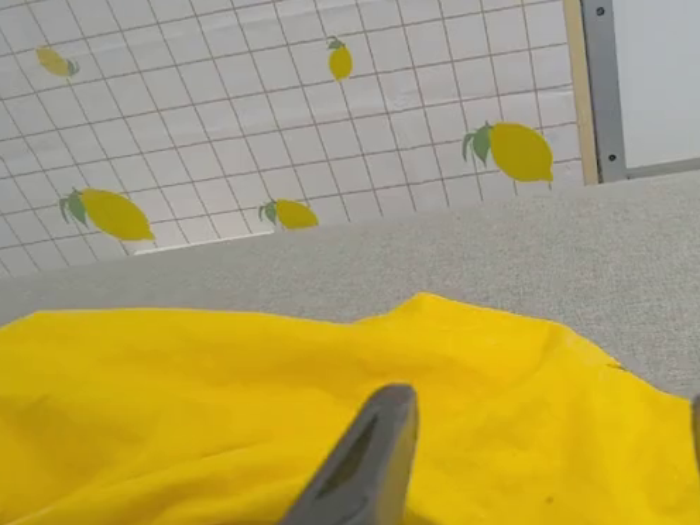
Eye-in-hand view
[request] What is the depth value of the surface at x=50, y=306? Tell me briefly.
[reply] Roughly 0.466m.
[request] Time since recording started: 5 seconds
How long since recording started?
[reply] 5 seconds
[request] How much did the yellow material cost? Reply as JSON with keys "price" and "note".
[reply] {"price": null, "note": "The photo can't show what it cost."}
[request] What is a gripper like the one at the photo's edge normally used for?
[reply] It is used for grasping and moving objects.
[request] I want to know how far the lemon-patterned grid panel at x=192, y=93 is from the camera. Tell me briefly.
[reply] It's 0.980m away.
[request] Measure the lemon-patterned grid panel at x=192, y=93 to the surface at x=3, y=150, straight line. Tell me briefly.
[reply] My estimate is 0.286m.
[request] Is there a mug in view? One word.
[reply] No
